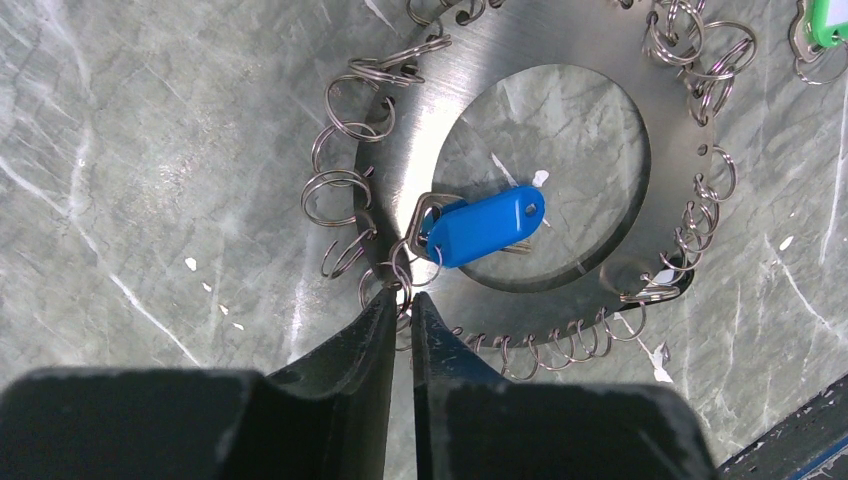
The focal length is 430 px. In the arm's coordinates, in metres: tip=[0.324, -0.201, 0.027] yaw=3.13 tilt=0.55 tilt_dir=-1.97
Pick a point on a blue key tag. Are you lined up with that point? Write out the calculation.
Blue key tag: pixel (478, 229)
Spot straight below the gripper: (400, 280)
Offset right in the image ≈ 0.028 m
Offset up in the image ≈ 0.019 m
Image right, in the arm's axes = (cos(yaw), sin(yaw)) = (cos(3.13), sin(3.13)) = (-1.000, 0.012)
Image up, in the arm's axes = (-sin(yaw), cos(yaw)) = (-0.012, -1.000)
Move = offset right * image right + offset up * image up = 0.028 * (-1.000, 0.012) + 0.019 * (-0.012, -1.000) = (-0.028, -0.019) m
New position = tip + move = (0.324, -0.201) + (-0.028, -0.019) = (0.296, -0.220) m
Distance to move = sqrt((-0.028)^2 + (-0.019)^2) = 0.034 m
Lined up (within 0.02 m)? 0.034 >= 0.02, so no
